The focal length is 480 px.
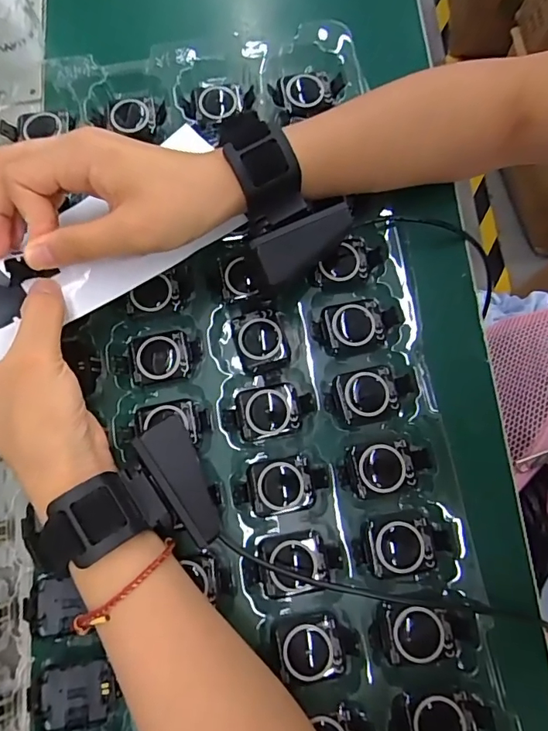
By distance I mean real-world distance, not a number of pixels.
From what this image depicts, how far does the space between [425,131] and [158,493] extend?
0.268 metres

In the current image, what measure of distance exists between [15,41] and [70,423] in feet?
0.966

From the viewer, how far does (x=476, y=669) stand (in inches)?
10.18

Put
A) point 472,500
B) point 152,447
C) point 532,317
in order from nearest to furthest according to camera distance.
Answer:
point 152,447
point 472,500
point 532,317

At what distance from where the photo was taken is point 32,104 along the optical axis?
1.181 feet

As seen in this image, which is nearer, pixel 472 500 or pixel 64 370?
pixel 64 370

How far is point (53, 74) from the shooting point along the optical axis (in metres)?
0.341

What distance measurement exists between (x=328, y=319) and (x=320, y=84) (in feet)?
0.610

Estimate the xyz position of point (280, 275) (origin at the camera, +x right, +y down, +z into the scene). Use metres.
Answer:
(0.004, -0.053, 0.278)

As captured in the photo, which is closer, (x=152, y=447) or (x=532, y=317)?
(x=152, y=447)

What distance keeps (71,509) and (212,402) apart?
0.335 ft

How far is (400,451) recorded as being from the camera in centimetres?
29.2

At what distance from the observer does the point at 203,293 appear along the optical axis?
32.2 centimetres

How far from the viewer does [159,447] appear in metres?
0.259

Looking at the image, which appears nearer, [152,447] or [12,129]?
[152,447]

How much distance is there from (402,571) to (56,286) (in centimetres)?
25.0

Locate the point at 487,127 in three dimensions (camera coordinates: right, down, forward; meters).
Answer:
(0.134, -0.150, 0.299)

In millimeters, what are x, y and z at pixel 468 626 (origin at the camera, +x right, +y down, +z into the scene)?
(107, 143, 262)

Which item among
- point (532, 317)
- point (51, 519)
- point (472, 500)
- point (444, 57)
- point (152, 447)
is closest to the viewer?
point (51, 519)

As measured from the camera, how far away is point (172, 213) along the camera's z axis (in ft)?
0.802

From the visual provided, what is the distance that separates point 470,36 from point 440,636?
1389 mm

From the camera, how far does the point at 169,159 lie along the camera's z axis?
0.805ft

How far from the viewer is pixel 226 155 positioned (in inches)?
10.04
